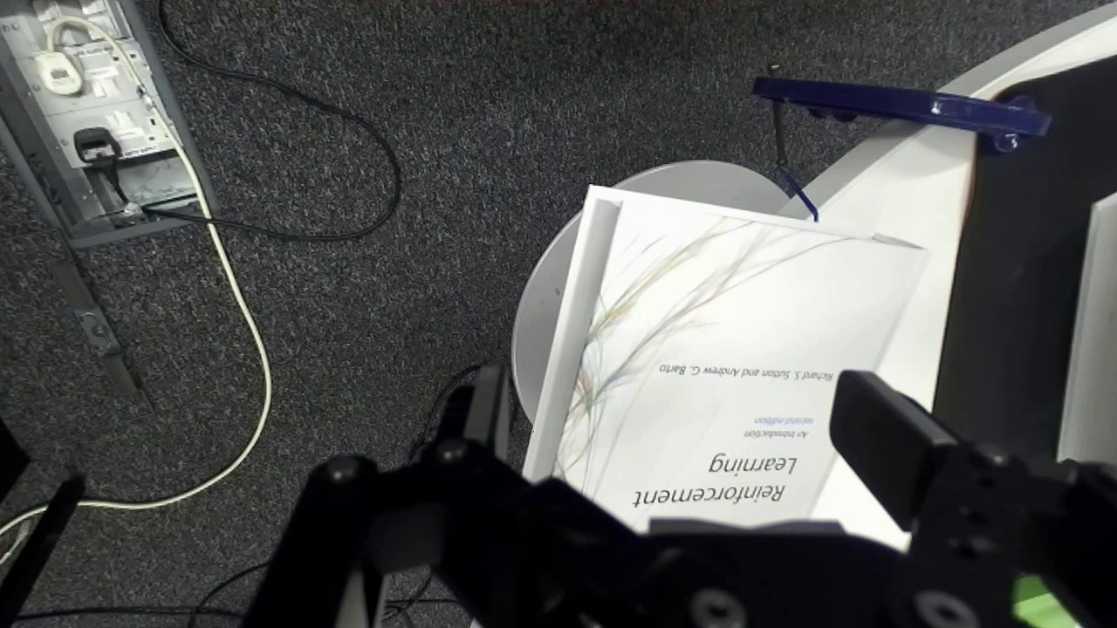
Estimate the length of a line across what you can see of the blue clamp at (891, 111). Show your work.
Actual span ≈ 16.9 cm
Opposite edges: (752, 92), (1045, 132)
Span in pixels = √((1045 - 752)² + (132 - 92)²) = 296 px
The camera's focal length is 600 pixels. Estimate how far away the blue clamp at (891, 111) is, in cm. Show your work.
Distance = focal length · actual span / span in pixels = 600 · 16.9 / 296 = 34.3 cm
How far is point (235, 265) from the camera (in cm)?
92.9
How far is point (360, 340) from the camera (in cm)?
103.8
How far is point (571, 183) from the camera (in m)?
1.049
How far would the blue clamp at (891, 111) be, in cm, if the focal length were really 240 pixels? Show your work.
Distance = focal length · actual span / span in pixels = 240 · 16.9 / 296 = 13.7 cm
